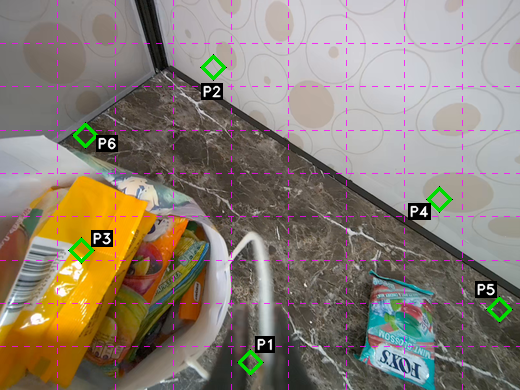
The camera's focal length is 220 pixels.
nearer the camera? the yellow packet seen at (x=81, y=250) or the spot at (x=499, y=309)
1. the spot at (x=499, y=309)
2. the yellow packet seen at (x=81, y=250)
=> 2. the yellow packet seen at (x=81, y=250)
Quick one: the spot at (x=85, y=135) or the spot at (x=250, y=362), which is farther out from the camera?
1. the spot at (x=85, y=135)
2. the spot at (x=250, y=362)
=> 1. the spot at (x=85, y=135)
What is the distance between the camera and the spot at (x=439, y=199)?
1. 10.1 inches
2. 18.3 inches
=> 2. 18.3 inches
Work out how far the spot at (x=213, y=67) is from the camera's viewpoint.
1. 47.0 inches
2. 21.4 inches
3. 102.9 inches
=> 2. 21.4 inches
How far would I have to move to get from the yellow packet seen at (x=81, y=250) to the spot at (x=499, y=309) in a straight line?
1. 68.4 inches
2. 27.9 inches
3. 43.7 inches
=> 2. 27.9 inches
